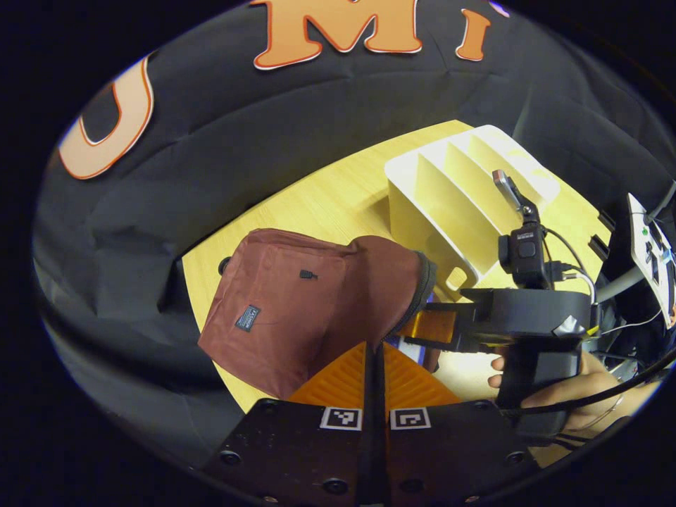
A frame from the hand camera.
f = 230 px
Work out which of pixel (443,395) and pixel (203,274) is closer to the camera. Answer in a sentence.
Pixel (443,395) is closer.
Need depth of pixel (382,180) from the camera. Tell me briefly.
Looks like 526 mm.
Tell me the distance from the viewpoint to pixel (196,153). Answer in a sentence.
Pixel (196,153) sits about 322 mm away.
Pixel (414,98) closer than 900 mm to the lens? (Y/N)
Y
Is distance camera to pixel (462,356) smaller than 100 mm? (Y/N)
N
